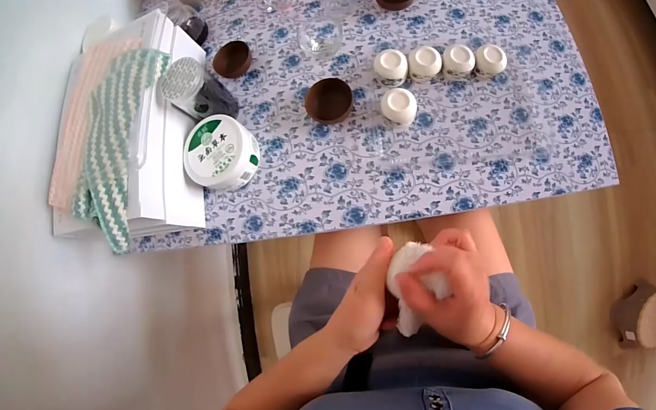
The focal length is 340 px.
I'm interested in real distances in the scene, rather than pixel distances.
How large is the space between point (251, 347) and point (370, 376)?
77.1 centimetres

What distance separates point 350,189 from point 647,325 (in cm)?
109.6

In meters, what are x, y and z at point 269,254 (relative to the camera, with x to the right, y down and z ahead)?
(-0.186, 0.156, 1.045)

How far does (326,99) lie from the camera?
1.361ft

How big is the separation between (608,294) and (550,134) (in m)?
0.864

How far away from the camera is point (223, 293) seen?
90.4 cm

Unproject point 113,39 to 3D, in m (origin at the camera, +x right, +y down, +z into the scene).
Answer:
(-0.320, -0.234, 0.368)

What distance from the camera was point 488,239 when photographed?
0.408m

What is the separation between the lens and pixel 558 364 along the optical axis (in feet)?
0.791

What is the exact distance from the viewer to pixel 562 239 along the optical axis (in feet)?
2.824

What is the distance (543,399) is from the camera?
250 mm

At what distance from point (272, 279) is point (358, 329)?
83.5cm

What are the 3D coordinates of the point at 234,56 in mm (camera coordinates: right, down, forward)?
(-144, -219, 452)

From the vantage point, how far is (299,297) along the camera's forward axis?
1.545 ft

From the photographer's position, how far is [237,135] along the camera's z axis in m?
0.402

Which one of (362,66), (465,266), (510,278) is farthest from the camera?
(362,66)

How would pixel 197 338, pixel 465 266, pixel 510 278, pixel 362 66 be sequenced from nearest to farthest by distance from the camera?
pixel 465 266 → pixel 510 278 → pixel 362 66 → pixel 197 338

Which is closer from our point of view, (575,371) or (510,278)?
(575,371)

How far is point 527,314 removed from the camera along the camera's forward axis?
1.214ft

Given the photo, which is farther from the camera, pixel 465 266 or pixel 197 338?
pixel 197 338

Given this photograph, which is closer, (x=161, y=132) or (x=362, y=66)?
(x=161, y=132)

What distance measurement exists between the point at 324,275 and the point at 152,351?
0.430 metres

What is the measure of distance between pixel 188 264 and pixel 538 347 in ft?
2.476
